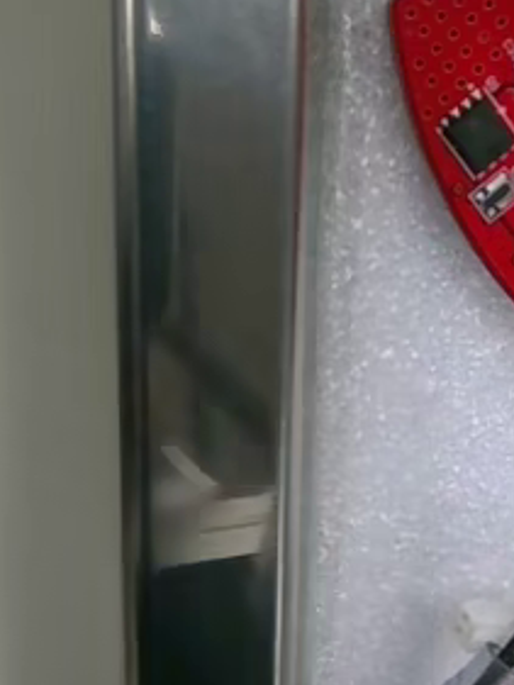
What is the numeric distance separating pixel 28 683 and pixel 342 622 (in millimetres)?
39

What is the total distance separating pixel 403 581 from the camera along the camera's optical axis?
11.8 centimetres

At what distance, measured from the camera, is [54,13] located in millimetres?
99

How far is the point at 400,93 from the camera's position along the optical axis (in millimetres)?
107

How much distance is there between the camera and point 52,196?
0.103 meters

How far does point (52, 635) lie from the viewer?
0.373 feet

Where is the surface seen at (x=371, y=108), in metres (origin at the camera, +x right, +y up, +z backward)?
(0.012, 0.025, -0.107)

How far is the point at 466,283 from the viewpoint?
0.370ft

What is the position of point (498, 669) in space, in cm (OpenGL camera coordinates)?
(3.1, -4.2, -12.1)

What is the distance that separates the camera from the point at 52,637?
0.373 feet

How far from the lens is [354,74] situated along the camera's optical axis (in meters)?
0.106

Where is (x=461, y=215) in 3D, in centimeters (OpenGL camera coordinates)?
(2.3, 1.4, -10.9)

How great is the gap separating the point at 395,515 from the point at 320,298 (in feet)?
0.093

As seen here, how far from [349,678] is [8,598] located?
0.044 meters

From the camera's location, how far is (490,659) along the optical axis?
123 millimetres
